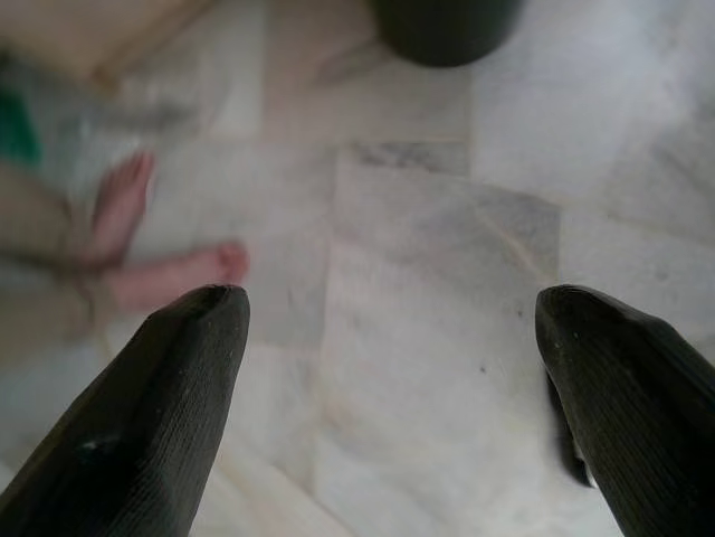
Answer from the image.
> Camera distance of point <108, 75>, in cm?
It's 77.2 centimeters away.
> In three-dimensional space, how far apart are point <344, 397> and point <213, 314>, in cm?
I get 60.0 centimeters.
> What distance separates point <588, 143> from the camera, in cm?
Around 60.7 centimeters.
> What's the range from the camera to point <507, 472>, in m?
Point <507, 472> sits about 0.605 meters away.
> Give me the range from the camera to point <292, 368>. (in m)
The depth is 0.669 meters.
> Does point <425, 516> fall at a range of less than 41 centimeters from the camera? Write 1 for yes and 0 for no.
0
